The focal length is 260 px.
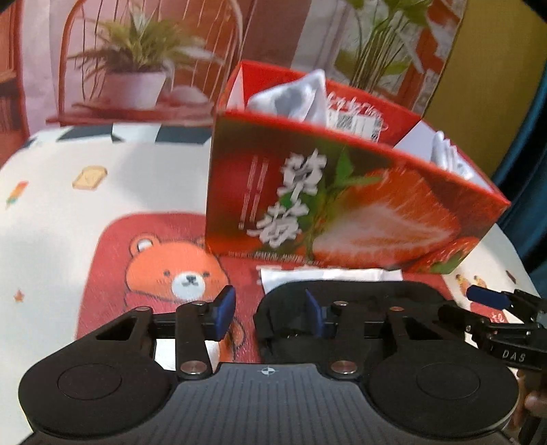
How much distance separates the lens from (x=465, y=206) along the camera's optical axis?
18.3 cm

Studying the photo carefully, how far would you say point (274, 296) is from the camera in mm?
189

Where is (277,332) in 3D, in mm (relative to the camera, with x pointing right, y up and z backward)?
(5, -71, -169)

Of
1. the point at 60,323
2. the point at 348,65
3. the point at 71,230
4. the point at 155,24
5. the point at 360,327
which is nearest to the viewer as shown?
the point at 360,327

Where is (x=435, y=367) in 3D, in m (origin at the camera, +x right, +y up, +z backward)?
(0.045, -0.037, -0.050)

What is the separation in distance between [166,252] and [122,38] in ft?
1.542

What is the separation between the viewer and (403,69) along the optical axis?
18.13 inches

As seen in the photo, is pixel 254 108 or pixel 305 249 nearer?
pixel 254 108

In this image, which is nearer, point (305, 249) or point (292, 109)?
point (292, 109)

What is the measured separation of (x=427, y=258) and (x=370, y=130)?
0.222 metres

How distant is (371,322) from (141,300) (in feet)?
0.532

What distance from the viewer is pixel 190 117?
0.509 metres

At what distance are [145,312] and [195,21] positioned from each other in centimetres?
51.6

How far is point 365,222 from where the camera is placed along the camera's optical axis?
19.4cm

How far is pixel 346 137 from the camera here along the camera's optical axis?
14.4 cm

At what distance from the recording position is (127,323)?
0.077 meters

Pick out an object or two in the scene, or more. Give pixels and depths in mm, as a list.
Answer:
- tablecloth (68, 205): 213 mm
- white folded cloth (328, 274): 223 mm
- strawberry box (342, 205): 182 mm

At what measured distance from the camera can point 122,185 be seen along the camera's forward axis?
0.253 metres
